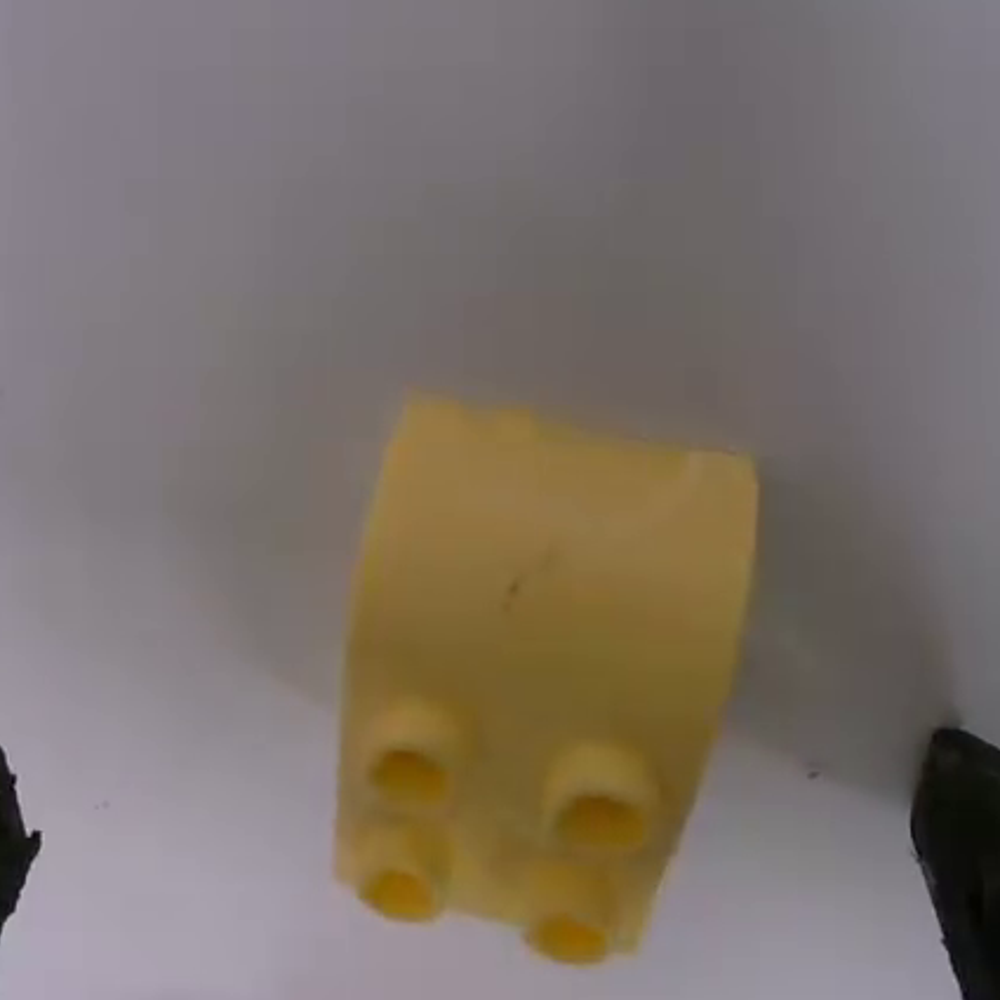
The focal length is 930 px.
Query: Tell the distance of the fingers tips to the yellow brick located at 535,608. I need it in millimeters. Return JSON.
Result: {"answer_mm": 31}
